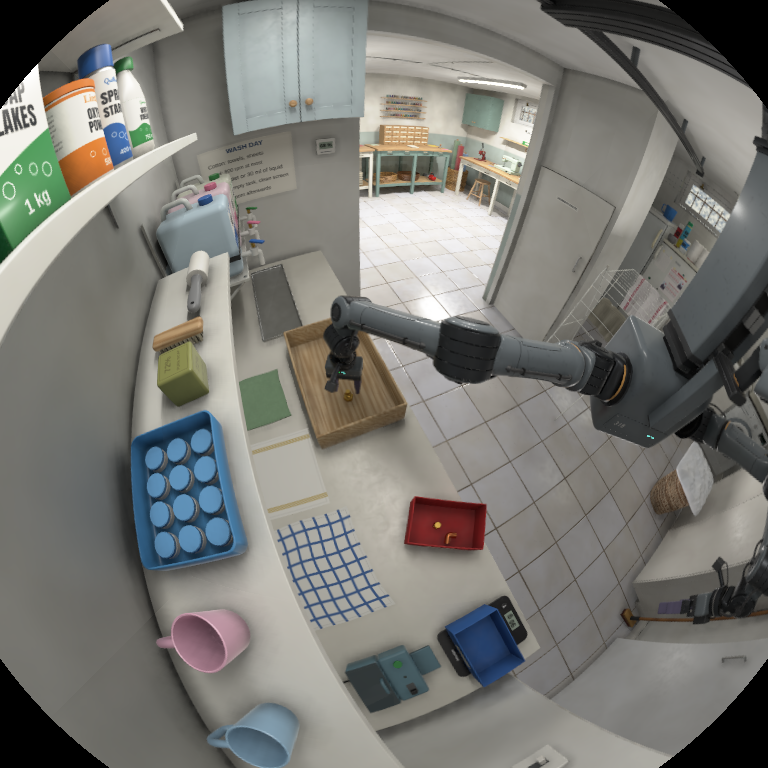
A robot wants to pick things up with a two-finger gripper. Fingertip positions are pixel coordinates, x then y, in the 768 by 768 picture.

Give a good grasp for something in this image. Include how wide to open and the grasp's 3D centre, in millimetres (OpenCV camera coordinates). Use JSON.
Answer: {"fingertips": [[180, 612], [237, 672]], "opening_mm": 90, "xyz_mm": [-186, 272, 167]}

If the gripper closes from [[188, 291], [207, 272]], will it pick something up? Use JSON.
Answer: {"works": false, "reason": "finger_hits_object"}

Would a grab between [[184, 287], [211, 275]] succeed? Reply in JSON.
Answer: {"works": true}

